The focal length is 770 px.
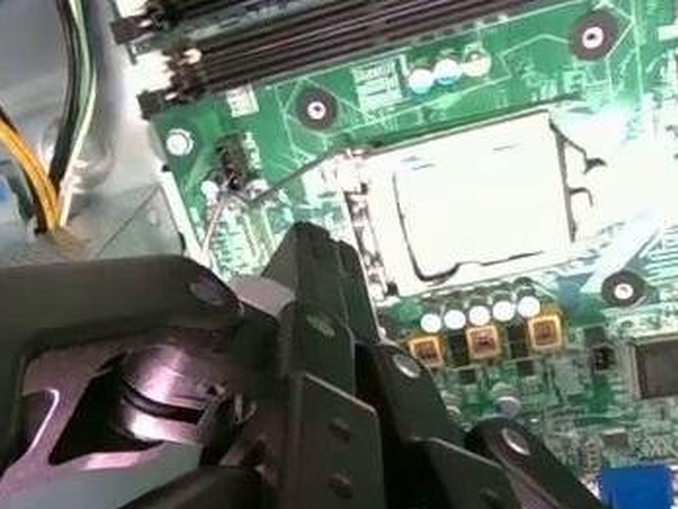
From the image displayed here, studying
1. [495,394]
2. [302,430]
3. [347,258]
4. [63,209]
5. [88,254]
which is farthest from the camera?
[495,394]

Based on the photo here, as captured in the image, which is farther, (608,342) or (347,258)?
(608,342)

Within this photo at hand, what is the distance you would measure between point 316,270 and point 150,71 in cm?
9.6

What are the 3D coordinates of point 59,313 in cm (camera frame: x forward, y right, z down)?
(9.1, -3.4, 0.7)

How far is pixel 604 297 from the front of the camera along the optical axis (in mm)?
243

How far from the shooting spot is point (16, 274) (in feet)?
0.31

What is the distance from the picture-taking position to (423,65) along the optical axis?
22.1 cm

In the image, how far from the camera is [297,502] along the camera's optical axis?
2.99 inches

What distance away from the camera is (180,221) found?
0.26 m

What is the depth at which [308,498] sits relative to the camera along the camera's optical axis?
0.255ft

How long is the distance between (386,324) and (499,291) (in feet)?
0.12

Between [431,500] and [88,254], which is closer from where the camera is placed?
[431,500]

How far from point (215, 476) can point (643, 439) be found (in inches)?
8.44

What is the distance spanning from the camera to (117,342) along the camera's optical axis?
3.78 inches

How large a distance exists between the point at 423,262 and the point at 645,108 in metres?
0.07

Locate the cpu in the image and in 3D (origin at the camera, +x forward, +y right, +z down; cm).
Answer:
(488,205), at (22.9, 4.2, -1.4)

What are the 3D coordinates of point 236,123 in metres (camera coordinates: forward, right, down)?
(0.234, -0.031, -0.039)

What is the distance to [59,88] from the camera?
0.804 feet
